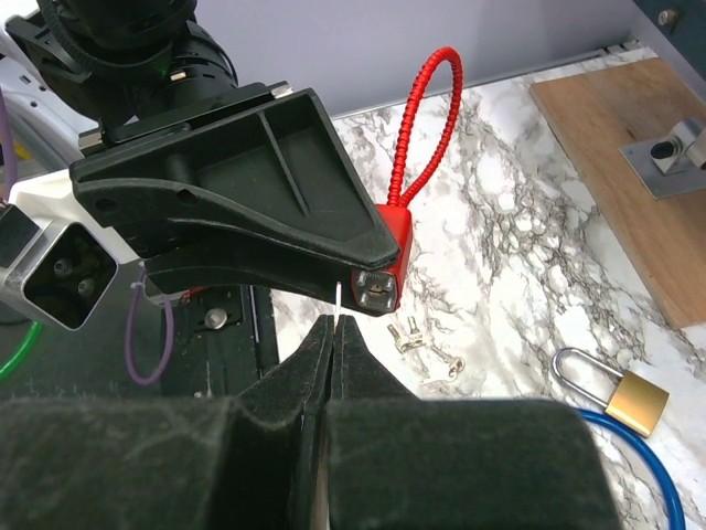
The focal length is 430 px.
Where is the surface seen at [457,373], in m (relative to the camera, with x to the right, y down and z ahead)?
(0.119, 0.125, 0.507)

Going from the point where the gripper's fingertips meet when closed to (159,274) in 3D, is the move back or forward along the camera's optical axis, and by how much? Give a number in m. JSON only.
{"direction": "forward", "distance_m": 0.059}

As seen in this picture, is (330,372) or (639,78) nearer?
(330,372)

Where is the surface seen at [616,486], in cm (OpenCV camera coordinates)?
(26.3, 22.1, 43.2)

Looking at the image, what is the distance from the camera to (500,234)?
59.3 centimetres

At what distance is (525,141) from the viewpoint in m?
0.67

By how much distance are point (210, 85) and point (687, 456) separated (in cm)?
54.7

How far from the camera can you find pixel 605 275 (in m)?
0.55

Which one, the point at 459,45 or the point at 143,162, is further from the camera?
the point at 459,45

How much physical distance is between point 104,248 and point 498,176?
56.1cm

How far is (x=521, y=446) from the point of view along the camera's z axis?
0.103ft

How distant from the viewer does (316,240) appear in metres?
0.16

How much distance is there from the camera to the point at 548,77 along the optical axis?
732 millimetres

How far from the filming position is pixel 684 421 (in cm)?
45.3

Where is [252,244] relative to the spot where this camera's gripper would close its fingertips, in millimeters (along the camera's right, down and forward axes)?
(-44, -31, 58)

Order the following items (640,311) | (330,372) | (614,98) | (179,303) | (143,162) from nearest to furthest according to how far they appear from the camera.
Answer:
(330,372)
(143,162)
(640,311)
(179,303)
(614,98)

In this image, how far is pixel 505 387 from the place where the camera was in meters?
0.49

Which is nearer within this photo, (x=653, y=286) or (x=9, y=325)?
(x=653, y=286)

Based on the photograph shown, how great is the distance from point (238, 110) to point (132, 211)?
0.06m

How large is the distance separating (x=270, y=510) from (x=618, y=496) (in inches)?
19.85

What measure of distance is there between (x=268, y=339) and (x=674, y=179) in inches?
23.11

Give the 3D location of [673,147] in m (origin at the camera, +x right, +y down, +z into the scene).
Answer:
(0.416, -0.157, 0.561)

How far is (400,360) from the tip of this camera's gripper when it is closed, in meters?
0.39

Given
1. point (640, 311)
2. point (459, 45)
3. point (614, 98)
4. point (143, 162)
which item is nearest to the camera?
point (143, 162)

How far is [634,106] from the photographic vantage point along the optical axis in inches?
26.08

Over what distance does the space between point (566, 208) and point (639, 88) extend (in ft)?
0.87

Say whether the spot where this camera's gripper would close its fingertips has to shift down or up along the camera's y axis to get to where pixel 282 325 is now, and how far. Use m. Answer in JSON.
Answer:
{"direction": "down", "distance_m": 0.056}
